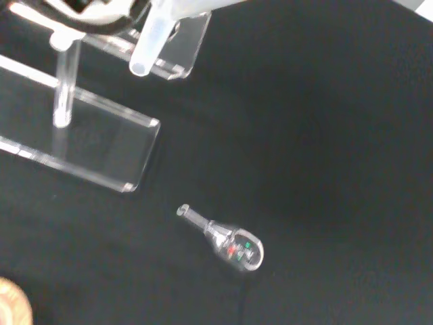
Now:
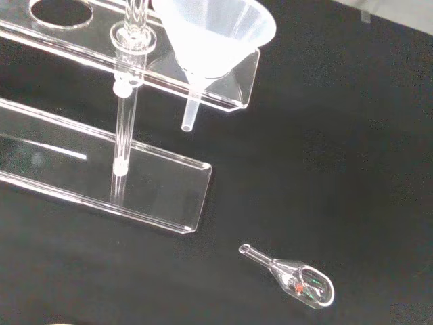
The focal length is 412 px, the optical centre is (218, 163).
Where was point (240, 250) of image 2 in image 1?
[178, 212]
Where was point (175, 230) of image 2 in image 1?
[115, 188]
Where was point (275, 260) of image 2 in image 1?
[210, 223]
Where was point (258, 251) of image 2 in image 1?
[195, 213]
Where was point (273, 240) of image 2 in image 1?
[213, 204]
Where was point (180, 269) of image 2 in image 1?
[116, 226]
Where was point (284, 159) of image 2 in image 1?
[234, 123]
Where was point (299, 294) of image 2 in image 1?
[229, 257]
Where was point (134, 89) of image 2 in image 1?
[75, 40]
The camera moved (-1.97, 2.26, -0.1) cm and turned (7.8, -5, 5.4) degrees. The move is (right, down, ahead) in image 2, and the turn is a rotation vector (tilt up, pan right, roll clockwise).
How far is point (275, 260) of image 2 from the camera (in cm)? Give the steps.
In image 1: (210, 223)
Lens distortion: small
Corrected for the turn = (210, 223) rotated by (-7.8, 5, -5.4) degrees = (255, 281)
Parallax in y = 281 − 260 = 21 px
Pixels from centre = 281 − 163 = 118 px
Depth = (focal length × move down − pixels from centre × move ahead) / parallax = (412 × 2.26 − 118 × (-0.1)) / 21 = (931.12 − (-11.8)) / 21 = 942.92 / 21 = 44.9 cm
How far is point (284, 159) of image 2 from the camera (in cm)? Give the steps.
In image 1: (234, 123)
Lens distortion: small
Corrected for the turn = (234, 123) rotated by (-7.8, 5, -5.4) degrees = (269, 176)
Parallax in y = 176 − 159 = 17 px
Pixels from centre = 176 − 163 = 13 px
Depth = (focal length × move down − pixels from centre × move ahead) / parallax = (412 × 2.26 − 13 × (-0.1)) / 17 = (931.12 − (-1.3)) / 17 = 932.42 / 17 = 54.8 cm
